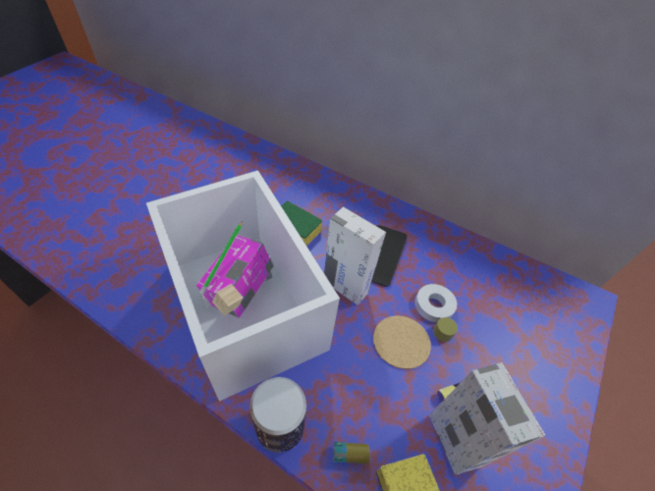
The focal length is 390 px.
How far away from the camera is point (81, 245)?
76.9cm

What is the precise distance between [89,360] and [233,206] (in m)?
1.20

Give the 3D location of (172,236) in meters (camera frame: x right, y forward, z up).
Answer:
(-0.285, 0.690, 0.017)

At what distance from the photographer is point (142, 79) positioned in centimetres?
133.9

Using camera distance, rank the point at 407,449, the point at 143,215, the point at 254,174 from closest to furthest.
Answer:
the point at 407,449 < the point at 254,174 < the point at 143,215

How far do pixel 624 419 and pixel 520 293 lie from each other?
1170 millimetres

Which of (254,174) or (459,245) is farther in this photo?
(459,245)

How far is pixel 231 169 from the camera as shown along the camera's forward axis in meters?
0.95

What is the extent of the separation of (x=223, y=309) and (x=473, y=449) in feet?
1.25

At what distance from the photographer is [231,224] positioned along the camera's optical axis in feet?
2.44

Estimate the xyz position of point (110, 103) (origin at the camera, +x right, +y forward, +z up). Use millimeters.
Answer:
(-639, 1104, 417)

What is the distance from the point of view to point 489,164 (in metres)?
0.88

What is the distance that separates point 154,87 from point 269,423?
4.187ft

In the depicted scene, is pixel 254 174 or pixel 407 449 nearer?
pixel 407 449

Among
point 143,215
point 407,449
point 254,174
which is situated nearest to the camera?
point 407,449

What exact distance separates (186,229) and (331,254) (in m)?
0.27

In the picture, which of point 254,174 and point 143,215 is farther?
point 143,215

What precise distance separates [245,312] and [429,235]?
0.43m

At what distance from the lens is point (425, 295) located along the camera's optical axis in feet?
2.42

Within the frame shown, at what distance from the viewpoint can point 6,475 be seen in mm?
1199

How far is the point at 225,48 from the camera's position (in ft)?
3.46

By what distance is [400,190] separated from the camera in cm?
105.4

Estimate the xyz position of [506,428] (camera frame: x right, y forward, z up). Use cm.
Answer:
(19.4, 43.2, -20.0)
